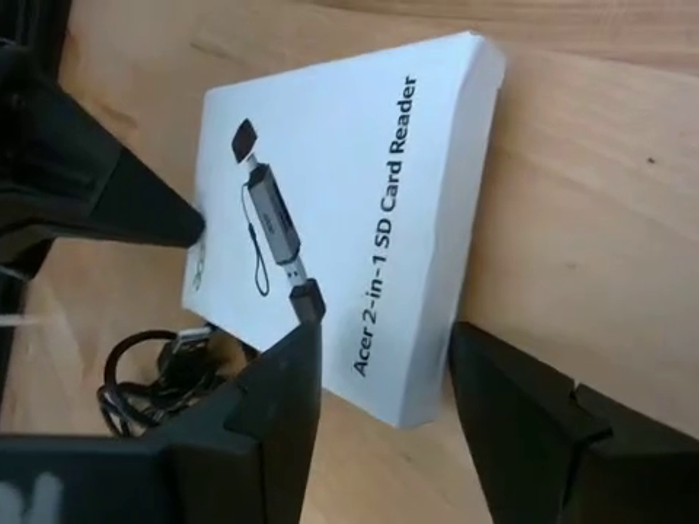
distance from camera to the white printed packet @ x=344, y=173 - 11.1cm.
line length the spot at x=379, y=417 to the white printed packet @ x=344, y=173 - 5.5cm.
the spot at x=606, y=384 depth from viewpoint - 8.9cm.
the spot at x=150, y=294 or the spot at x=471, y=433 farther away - The spot at x=150, y=294.
